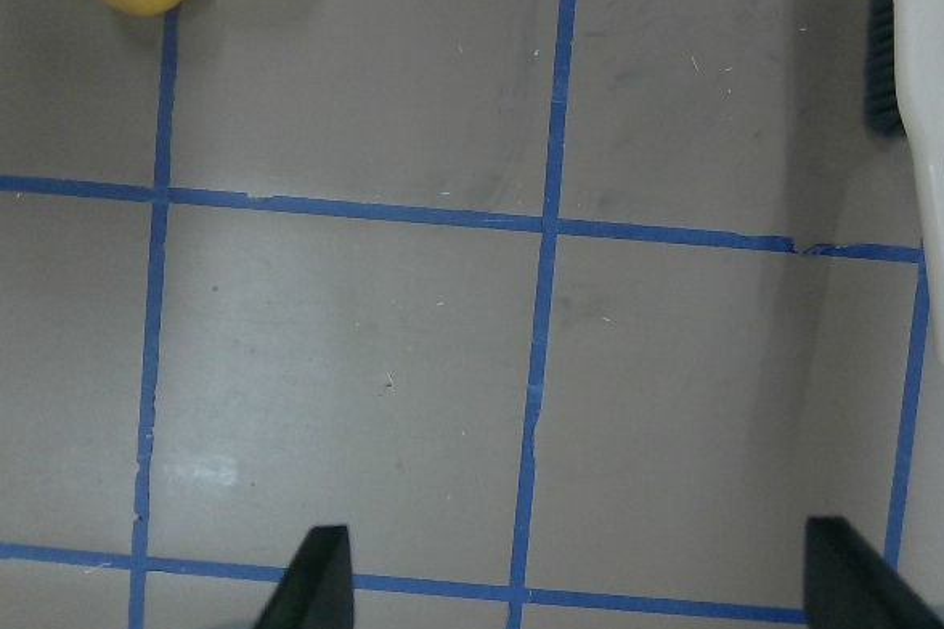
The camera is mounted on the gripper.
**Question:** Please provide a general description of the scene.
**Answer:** The photo shows a grey surface marked with a grid of blue lines, with small scuffs and specks across it. A white object with a dark, bristle-like part beside it enters at the right edge, and part of a rounded yellow object is visible at the top left. Two dark gripper fingers extend from the bottom edge.

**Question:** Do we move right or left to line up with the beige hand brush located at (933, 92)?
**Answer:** right

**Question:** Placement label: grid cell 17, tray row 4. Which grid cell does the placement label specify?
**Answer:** The placement label specifies grid cell 17.

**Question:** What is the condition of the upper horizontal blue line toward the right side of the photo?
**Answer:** Worn and partly broken

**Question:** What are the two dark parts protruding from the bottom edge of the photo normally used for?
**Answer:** They are normally used for grasping and holding objects.

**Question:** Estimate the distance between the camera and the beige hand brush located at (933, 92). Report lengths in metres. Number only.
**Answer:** 0.408

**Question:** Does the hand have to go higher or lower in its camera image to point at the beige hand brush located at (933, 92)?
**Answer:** up

